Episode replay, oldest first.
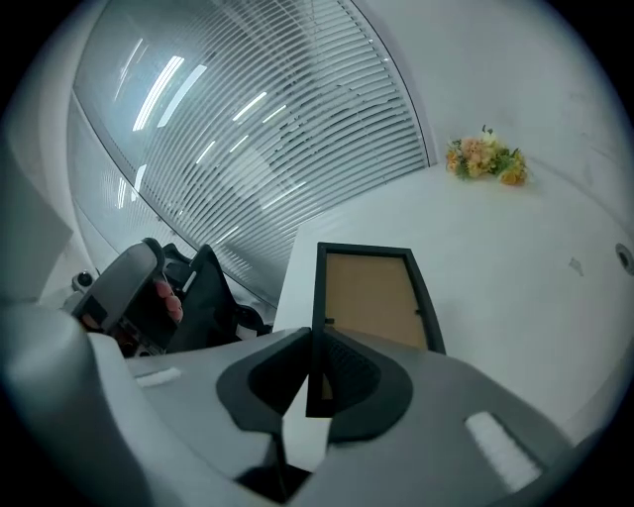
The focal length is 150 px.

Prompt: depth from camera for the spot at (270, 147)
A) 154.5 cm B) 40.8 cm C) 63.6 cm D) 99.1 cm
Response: B) 40.8 cm

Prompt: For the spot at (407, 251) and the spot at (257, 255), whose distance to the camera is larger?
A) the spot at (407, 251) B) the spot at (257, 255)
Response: B) the spot at (257, 255)

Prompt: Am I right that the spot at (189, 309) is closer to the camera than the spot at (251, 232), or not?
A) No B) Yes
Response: B) Yes

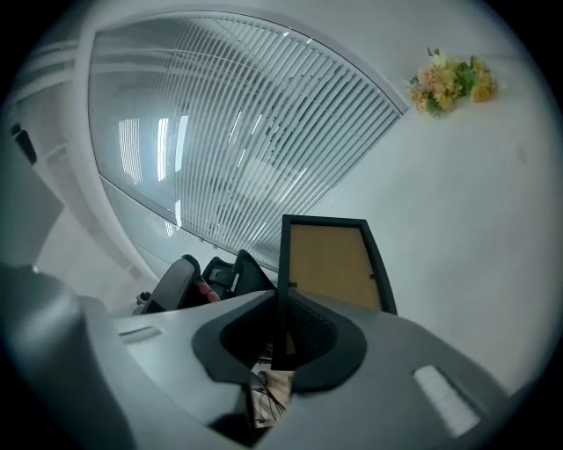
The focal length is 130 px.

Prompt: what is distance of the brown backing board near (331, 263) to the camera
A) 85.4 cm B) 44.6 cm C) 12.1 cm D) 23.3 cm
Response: C) 12.1 cm

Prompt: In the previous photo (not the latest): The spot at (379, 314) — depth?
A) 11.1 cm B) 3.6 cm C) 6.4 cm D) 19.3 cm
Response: A) 11.1 cm

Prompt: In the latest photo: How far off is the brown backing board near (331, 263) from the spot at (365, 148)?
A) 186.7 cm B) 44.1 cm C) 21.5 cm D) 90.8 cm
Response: B) 44.1 cm

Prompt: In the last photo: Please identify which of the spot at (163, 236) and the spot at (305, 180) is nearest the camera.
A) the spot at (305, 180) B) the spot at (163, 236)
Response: A) the spot at (305, 180)

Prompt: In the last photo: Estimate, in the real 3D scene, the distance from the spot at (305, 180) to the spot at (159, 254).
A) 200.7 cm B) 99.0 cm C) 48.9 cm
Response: A) 200.7 cm

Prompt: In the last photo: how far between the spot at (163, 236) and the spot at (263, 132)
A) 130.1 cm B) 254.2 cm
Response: A) 130.1 cm

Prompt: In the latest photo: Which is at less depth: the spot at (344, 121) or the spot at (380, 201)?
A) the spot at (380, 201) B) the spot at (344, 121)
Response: A) the spot at (380, 201)

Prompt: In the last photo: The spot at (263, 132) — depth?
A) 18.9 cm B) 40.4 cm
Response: B) 40.4 cm

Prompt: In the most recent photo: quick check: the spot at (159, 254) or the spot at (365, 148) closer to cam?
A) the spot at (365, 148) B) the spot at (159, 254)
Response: A) the spot at (365, 148)

